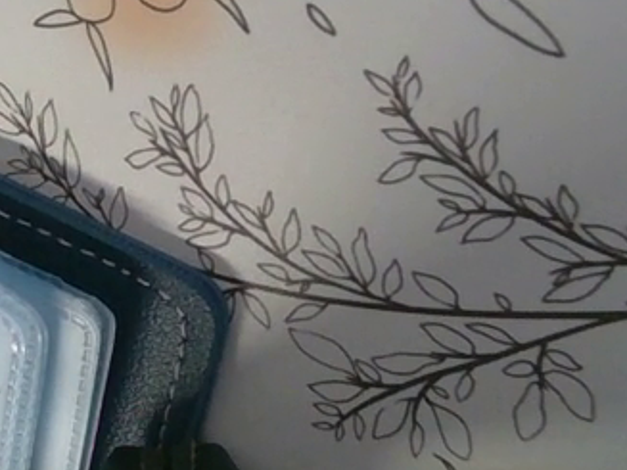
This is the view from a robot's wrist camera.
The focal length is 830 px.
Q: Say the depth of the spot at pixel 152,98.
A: About 8.3 cm.
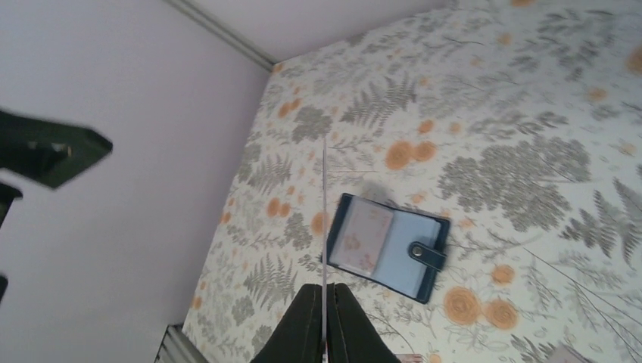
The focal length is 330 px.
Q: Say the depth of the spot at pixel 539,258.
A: About 31.7 cm.
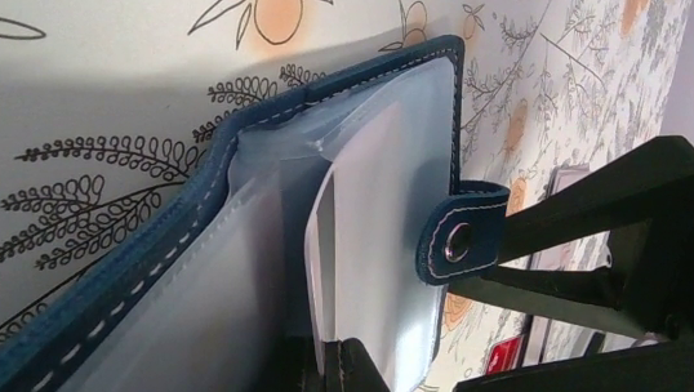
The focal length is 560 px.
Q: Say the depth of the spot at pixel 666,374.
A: About 11.7 cm.
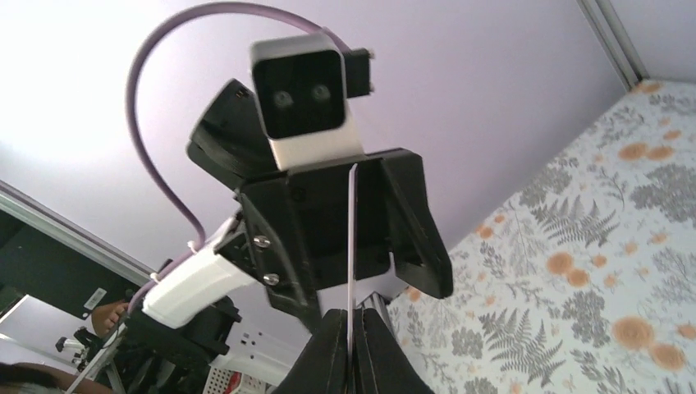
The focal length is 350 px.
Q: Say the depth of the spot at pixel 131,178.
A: About 68.3 cm.
